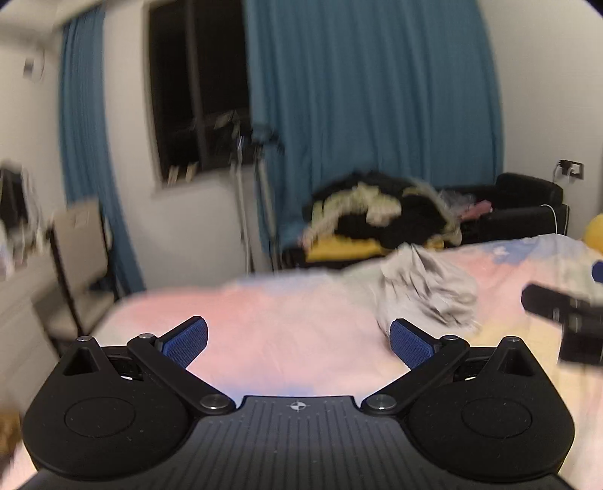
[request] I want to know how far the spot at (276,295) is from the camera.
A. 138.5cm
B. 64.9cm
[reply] B.
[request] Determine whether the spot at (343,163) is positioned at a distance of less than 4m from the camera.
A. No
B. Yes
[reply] B.
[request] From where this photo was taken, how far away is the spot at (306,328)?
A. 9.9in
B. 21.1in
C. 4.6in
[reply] B.
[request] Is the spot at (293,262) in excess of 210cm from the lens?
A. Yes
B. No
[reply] B.
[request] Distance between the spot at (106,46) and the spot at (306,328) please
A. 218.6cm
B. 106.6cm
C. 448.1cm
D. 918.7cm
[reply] A.
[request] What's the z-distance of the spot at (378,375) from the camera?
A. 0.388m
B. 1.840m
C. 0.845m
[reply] A.
